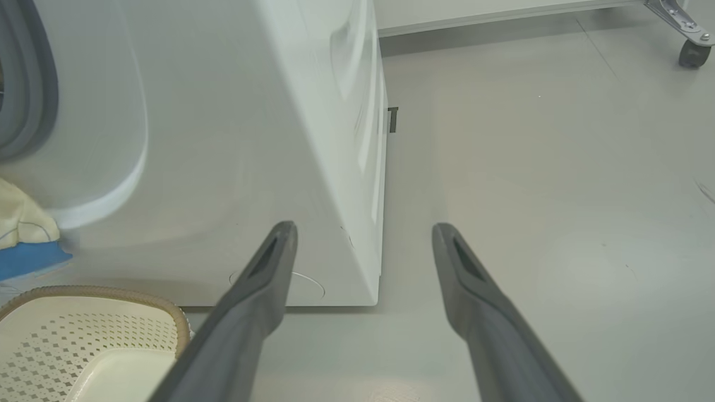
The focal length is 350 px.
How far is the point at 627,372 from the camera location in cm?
32.7

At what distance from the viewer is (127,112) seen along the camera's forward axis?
0.221 m

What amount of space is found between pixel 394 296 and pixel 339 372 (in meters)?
0.108

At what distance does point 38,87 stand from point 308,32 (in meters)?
0.183

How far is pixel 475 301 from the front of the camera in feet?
0.261

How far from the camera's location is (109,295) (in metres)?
0.353

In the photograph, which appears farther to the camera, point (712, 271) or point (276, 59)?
point (712, 271)

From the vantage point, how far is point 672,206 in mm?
435

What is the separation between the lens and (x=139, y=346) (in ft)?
1.339

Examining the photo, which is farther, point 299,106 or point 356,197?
point 356,197

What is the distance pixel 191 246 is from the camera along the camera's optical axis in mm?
322

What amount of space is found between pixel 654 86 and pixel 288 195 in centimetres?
68.8

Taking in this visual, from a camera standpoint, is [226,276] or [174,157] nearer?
[174,157]

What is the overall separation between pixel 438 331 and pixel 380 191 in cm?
19.6

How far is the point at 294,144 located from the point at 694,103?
680 millimetres

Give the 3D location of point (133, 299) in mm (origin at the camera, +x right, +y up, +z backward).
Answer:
(-227, -100, -344)

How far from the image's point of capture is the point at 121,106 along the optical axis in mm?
221

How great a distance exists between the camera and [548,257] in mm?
426

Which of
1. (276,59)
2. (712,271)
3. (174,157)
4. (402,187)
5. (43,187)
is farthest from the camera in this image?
(402,187)

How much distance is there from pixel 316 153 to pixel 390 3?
1.981 ft

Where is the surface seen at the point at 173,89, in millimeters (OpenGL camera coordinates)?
(-107, 65, -197)

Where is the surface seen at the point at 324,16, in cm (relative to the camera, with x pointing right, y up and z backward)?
(-2.6, 14.3, -26.6)

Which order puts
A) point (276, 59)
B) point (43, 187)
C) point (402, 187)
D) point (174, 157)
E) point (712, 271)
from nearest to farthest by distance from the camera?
point (276, 59), point (174, 157), point (43, 187), point (712, 271), point (402, 187)
